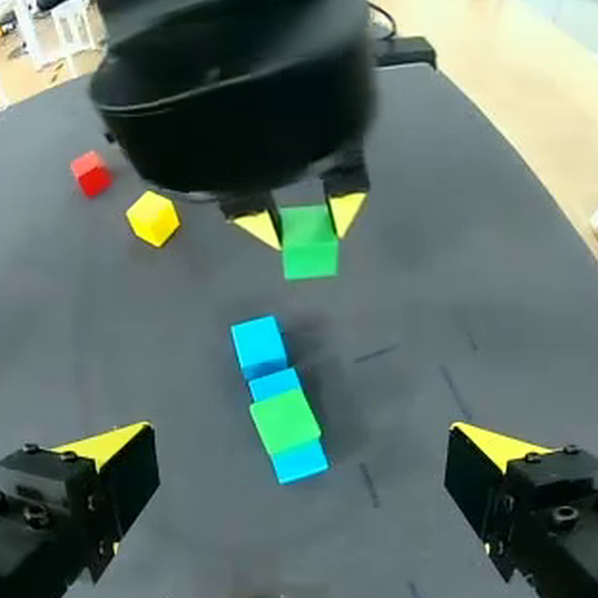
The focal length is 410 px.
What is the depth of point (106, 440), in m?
0.087
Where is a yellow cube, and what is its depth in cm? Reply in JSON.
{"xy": [153, 214], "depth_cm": 30.9}
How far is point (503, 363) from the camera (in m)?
0.285
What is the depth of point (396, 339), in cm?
29.4
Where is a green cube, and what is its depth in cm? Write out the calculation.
Location: (310, 243)
Edge pixels: (307, 207), (312, 278)
Apparent size = √((312 − 307)² + (278 − 207)²) = 71 px
Real size ≈ 4.1 cm
Depth = focal length × real size ÷ apparent size = 410 × 4.1 ÷ 71 = 23.7 cm
